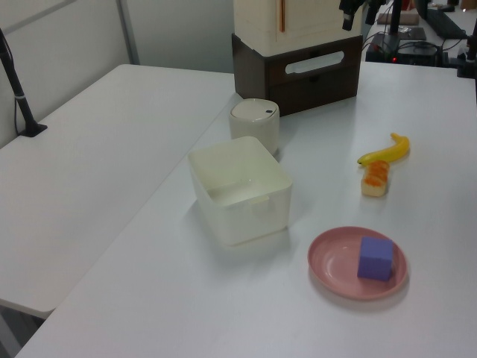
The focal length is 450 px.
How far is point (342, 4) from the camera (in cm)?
101.8
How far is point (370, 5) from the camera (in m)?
1.093
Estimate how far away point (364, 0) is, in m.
1.022
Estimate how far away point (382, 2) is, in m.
1.085
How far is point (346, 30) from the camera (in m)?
1.056
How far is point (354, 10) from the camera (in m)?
1.024
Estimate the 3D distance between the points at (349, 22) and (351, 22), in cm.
0.4
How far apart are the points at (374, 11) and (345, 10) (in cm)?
11.8
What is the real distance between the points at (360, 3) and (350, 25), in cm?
5.2
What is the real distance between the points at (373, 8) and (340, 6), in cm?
12.0
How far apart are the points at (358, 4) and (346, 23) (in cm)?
4.6
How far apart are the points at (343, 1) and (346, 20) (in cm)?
4.3
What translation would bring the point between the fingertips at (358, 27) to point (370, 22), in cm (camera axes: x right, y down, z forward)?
3.4, -1.9, 2.0
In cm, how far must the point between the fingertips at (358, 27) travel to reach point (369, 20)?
4.4
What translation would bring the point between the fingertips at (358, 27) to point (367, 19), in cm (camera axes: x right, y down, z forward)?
2.9, -2.7, 2.2
